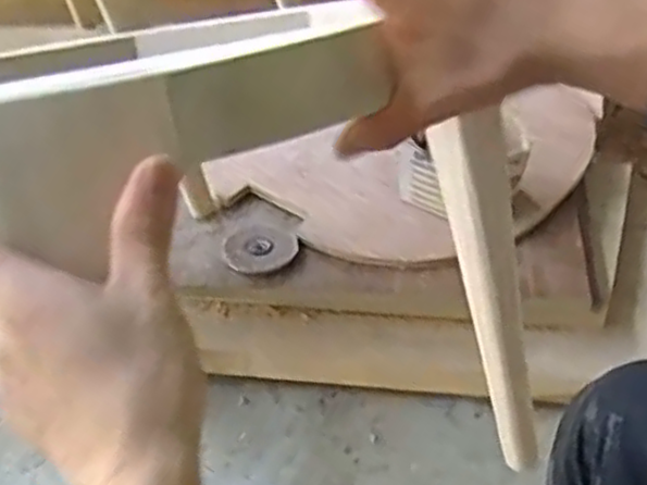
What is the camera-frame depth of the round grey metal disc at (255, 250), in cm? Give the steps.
Opposite edges: (221, 250), (299, 250)
True size across the view: about 9.8 cm
Apparent size = 299 - 221 = 78 px
Focal length: about 800 px
Depth = focal length * true size / apparent size = 800 * 9.8 / 78 = 100.5 cm
